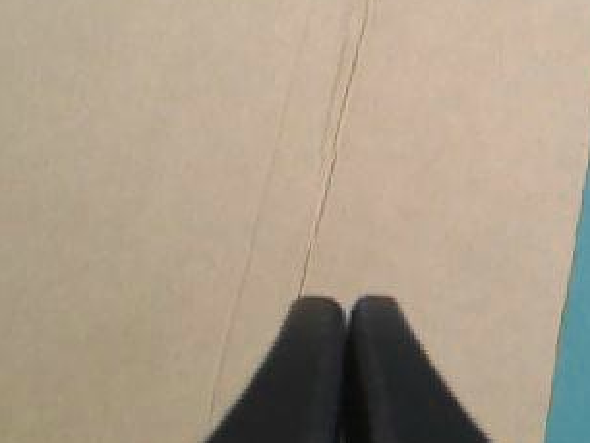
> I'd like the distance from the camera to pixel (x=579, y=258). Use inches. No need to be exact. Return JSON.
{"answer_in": 14}
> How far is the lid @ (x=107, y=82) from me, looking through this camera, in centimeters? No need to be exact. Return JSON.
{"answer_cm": 35}
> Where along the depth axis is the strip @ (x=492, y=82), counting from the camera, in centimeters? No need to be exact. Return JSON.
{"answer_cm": 37}
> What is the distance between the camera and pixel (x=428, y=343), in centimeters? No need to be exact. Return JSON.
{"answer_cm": 36}
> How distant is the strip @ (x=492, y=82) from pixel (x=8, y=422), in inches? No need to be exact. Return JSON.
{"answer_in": 8}
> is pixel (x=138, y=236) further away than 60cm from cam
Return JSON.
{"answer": false}
